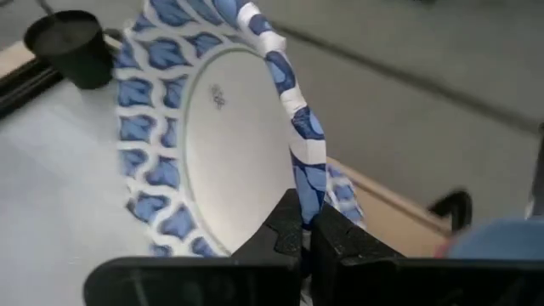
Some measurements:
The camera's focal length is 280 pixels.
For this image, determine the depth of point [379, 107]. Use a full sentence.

Measured from the camera, point [379, 107] is 164.1 centimeters away.

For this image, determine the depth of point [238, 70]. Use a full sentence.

Measured from the camera, point [238, 70] is 15.4 centimeters away.

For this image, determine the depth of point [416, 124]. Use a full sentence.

Measured from the camera, point [416, 124] is 157.6 centimeters away.

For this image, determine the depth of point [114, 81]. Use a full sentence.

Measured from the camera, point [114, 81] is 57.9 centimeters away.

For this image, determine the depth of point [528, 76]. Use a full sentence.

Measured from the camera, point [528, 76] is 183.8 centimeters away.

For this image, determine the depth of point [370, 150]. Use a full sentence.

Measured from the camera, point [370, 150] is 146.3 centimeters away.

